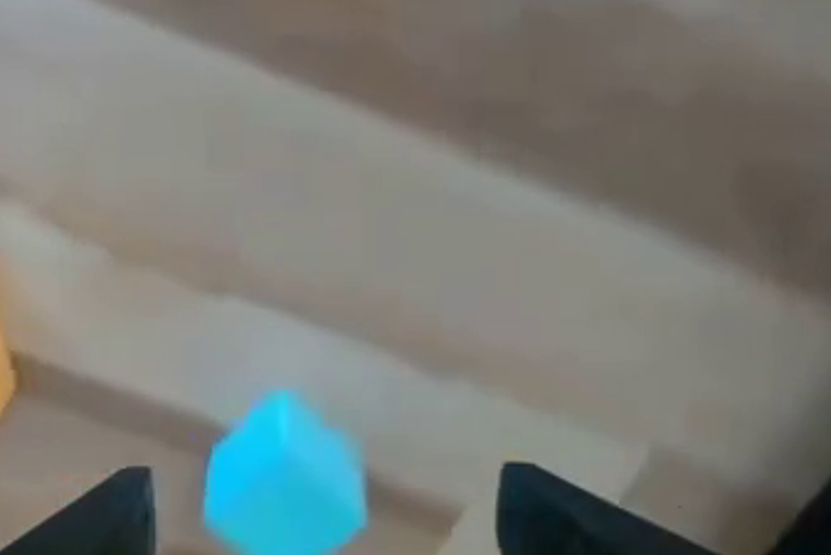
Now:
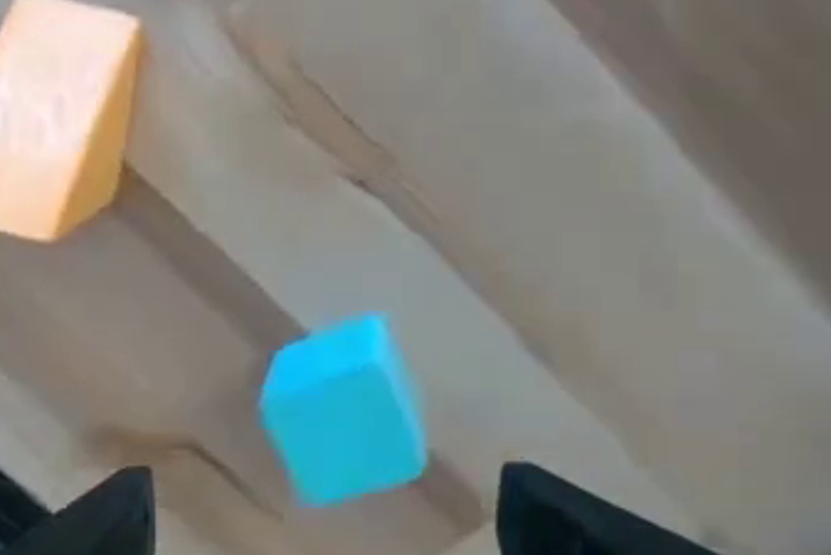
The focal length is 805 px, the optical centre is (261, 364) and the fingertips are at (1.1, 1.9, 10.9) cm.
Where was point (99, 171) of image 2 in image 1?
out of view
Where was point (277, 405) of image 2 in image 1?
[222, 504]
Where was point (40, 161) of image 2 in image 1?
out of view
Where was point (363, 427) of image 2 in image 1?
[303, 497]
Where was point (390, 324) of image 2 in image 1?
[296, 394]
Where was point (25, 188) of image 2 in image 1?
out of view
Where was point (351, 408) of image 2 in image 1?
[287, 482]
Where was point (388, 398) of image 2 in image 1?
[310, 468]
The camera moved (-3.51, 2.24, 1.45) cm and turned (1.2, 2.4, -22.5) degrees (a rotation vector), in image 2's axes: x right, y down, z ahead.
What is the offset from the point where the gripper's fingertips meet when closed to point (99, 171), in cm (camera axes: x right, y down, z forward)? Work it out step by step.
In image 1: out of view, so can't triangulate
Depth by eye ≈ 17.4 cm
Right of the camera = (x - centre x) · depth / focal length = (99 - 261) · 17.4 / 805 = -3.5 cm
Down from the camera = (y - centre y) · depth / focal length = (171 - 364) · 17.4 / 805 = -4.2 cm
From the fingertips = (right, down, depth) - fingertips = (-3.5, -4.2, 17.4) - (1.1, 1.9, 10.9) = (-4.6, -6.1, 6.5) cm
Would closing now pinch that exact spot? no
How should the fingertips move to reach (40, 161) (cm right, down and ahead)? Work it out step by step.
In image 1: out of view, so can't triangulate
Depth by eye ≈ 15.7 cm
Right of the camera = (x - centre x) · depth / focal length = (40 - 261) · 15.7 / 805 = -4.3 cm
Down from the camera = (y - centre y) · depth / focal length = (161 - 364) · 15.7 / 805 = -4.0 cm
From the fingertips = (right, down, depth) - fingertips = (-4.3, -4.0, 15.7) - (1.1, 1.9, 10.9) = (-5.4, -5.9, 4.8) cm
Would closing now pinch that exact spot? no
